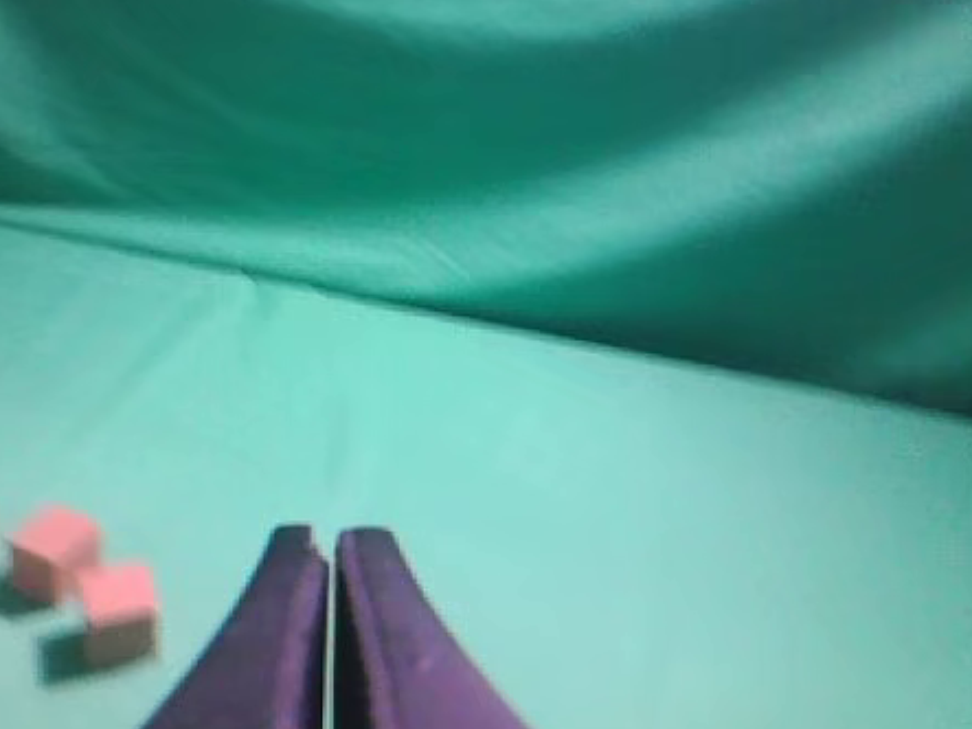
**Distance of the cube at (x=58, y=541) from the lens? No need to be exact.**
Close to 49 cm.

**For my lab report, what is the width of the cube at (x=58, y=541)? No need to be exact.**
About 3 cm.

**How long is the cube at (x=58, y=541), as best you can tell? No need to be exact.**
Roughly 4 cm at its longest.

